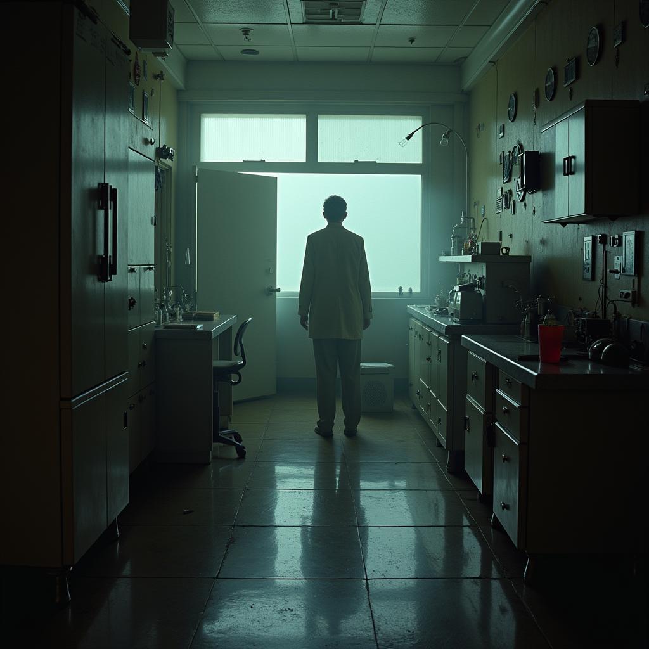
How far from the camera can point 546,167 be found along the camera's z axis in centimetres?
473

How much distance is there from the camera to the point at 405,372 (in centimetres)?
776

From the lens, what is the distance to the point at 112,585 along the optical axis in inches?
115

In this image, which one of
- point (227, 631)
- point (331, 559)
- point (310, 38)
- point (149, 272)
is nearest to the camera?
point (227, 631)

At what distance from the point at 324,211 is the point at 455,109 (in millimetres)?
2544

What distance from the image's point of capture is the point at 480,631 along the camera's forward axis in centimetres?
257

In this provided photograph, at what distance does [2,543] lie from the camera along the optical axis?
2.76 m

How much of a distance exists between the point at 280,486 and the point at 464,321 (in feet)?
5.46

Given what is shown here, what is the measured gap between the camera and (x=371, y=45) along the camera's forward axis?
6715mm

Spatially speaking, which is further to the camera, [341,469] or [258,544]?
[341,469]

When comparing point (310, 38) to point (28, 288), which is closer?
point (28, 288)

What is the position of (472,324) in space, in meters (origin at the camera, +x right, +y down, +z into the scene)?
(0.98, 0.00, 4.84)

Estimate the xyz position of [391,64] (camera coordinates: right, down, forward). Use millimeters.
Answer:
(674, -2598, 7312)

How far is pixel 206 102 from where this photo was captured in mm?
7363

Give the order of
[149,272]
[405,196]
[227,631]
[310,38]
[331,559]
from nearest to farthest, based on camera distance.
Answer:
1. [227,631]
2. [331,559]
3. [149,272]
4. [310,38]
5. [405,196]

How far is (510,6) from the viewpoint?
5438 mm

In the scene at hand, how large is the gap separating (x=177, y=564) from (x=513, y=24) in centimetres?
444

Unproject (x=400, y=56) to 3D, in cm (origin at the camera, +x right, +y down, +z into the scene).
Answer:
(73, -259, 708)

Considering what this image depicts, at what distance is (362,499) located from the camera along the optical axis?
4109 millimetres

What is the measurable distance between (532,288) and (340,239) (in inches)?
58.4

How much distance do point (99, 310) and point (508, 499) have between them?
1939 millimetres

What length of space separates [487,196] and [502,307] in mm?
2018

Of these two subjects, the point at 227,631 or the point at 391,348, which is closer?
the point at 227,631
